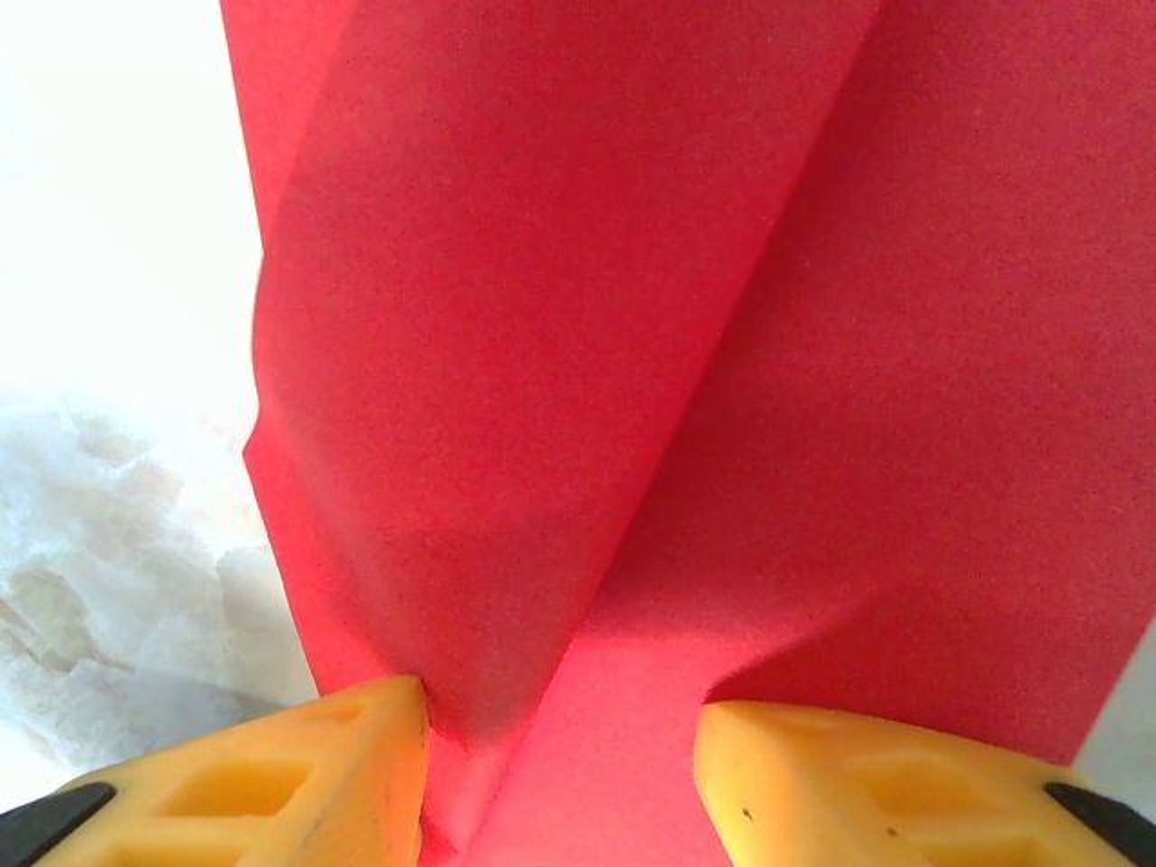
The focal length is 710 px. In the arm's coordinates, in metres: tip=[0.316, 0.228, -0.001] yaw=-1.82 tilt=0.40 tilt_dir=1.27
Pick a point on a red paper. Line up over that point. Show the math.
Red paper: at (600, 474)
Going straight down, the gripper lands at: (583, 709)
Gap right in the image ~ 0.003 m
Gap up in the image ~ 0.037 m
Image right, in the arm's axes = (cos(yaw), sin(yaw)) = (cos(-1.82), sin(-1.82)) = (-0.247, -0.969)
Image up, in the arm's axes = (-sin(yaw), cos(yaw)) = (0.969, -0.247)
Move = gap right * image right + gap up * image up = 0.003 * (-0.247, -0.969) + 0.037 * (0.969, -0.247) = (0.035, -0.012) m
New position = tip + move = (0.316, 0.228) + (0.035, -0.012) = (0.351, 0.216) m
Length of the move = sqrt(0.035**2 + (-0.012)**2) = 0.037 m
Lined up before moving (within 0.02 m)? 0.037 >= 0.02, so no
